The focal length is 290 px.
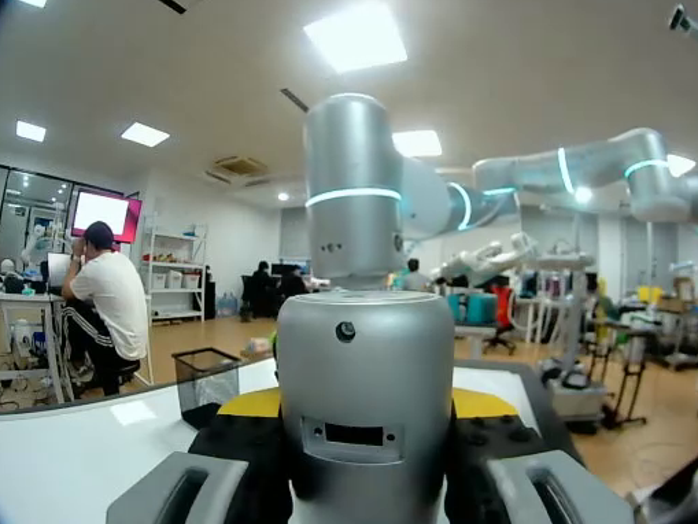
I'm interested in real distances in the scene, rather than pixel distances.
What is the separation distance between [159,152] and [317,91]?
9.141 ft

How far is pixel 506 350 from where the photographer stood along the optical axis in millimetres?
3564

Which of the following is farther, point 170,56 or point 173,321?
point 173,321

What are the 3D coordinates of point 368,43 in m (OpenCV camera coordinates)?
(0.098, -1.528, 1.605)

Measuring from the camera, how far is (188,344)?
316.9 centimetres

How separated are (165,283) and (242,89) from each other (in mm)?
3400

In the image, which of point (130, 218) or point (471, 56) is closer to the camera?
point (471, 56)

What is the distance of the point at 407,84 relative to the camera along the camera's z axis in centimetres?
213.6

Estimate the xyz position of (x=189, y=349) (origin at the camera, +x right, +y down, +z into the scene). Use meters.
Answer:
(-1.938, 1.032, 3.022)

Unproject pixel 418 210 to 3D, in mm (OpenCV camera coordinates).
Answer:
(83, -62, 336)

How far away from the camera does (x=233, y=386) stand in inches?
13.72

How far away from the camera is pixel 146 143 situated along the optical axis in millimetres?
3074

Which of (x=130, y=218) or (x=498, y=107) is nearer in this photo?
(x=130, y=218)

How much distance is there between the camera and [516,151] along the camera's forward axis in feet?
9.746

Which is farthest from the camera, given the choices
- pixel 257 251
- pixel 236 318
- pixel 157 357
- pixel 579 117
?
pixel 257 251

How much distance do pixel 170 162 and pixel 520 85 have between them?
477.4cm

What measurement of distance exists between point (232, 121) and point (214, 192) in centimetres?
263.5

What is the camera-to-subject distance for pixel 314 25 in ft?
4.739

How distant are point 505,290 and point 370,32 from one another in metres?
3.154

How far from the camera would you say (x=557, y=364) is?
1.745 m

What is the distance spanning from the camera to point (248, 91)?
228.4 centimetres

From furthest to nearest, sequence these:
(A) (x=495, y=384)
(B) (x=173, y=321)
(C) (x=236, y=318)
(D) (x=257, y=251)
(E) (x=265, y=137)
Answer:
(D) (x=257, y=251) → (C) (x=236, y=318) → (B) (x=173, y=321) → (E) (x=265, y=137) → (A) (x=495, y=384)

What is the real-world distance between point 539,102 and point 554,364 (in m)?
2.302
